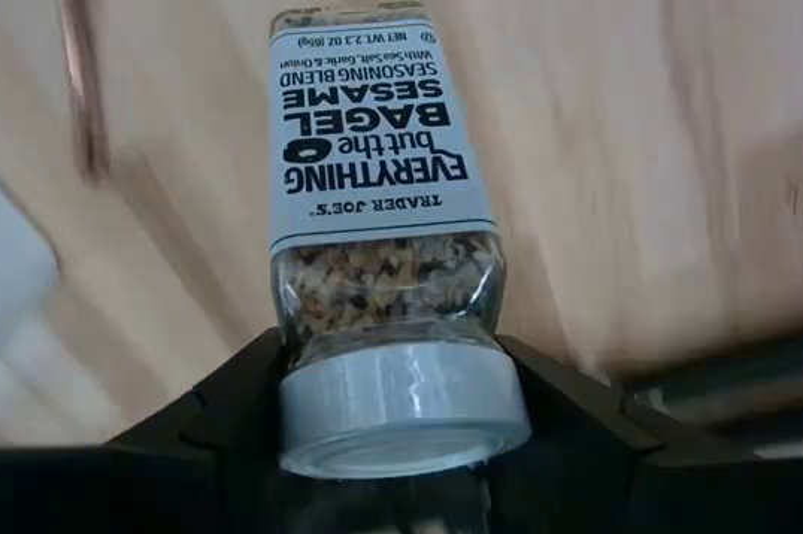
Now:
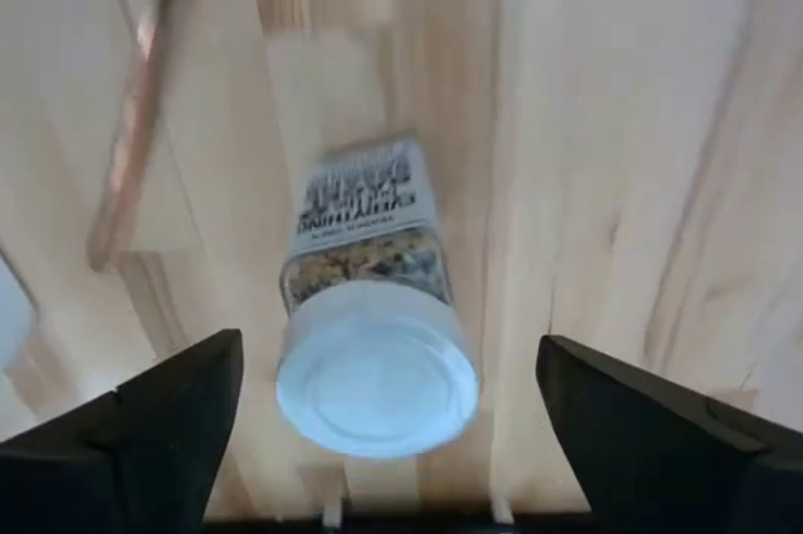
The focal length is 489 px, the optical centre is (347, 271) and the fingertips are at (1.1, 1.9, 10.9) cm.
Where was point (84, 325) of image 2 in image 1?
[103, 262]
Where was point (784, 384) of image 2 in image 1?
out of view
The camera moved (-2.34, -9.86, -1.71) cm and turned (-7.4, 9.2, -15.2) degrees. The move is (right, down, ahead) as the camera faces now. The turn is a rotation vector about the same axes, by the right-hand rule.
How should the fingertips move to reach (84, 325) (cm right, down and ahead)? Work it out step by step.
In image 1: (103, 262)
Lens distortion: small
Corrected for the turn = (103, 262) rotated by (7.4, -9.2, 15.2) degrees = (11, 112)
Disparity in y = 112 − 325 = -213 px
Pixels from centre = 112 − 271 = -159 px
Depth = (focal length × move down − pixels from centre × move ahead) ÷ disparity = (489 × (-9.86) − (-159) × (-1.71)) ÷ (-213) = (-4821.54 − 271.89) ÷ (-213) = -5093.43 ÷ (-213) = 23.9 cm
Right of the camera ≈ -13.0 cm
Down from the camera ≈ 2.7 cm
From the fingertips = (right, down, depth) − fingertips = (-13.0, 2.7, 23.9) − (1.1, 1.9, 10.9) = (-14.1, 0.8, 13.0) cm
Is that point where the fingertips would close? no
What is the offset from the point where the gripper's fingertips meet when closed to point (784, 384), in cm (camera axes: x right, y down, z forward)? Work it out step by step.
In image 1: out of view, so can't triangulate
Estimated depth ≈ 23.8 cm
Right of the camera ≈ 21.5 cm
Down from the camera ≈ 5.6 cm
From the fingertips = (right, down, depth) − fingertips = (21.5, 5.6, 23.8) − (1.1, 1.9, 10.9) = (20.4, 3.7, 12.9) cm
Is that point where the fingertips would close? no
